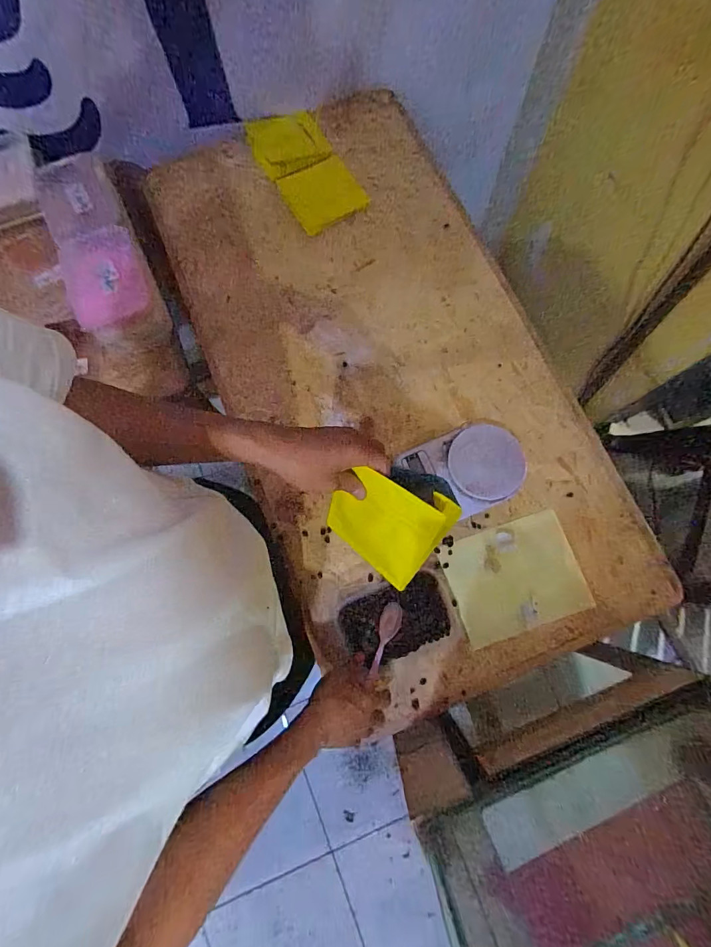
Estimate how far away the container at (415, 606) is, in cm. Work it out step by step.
Endpoints: (344, 642), (445, 601)
Actual size ≈ 16.6 cm
Size in pixels = √((445 - 344)² + (642 - 601)²) = 109 px
Focal length ≈ 410 px
Depth = focal length × actual size / size in pixels = 410 × 16.6 / 109 = 62.4 cm
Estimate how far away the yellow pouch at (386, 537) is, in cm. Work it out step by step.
Endpoints: (334, 492), (426, 562)
Actual size ≈ 13.7 cm
Size in pixels = √((426 - 334)² + (562 - 492)²) = 116 px
Depth = focal length × actual size / size in pixels = 410 × 13.7 / 116 = 48.4 cm
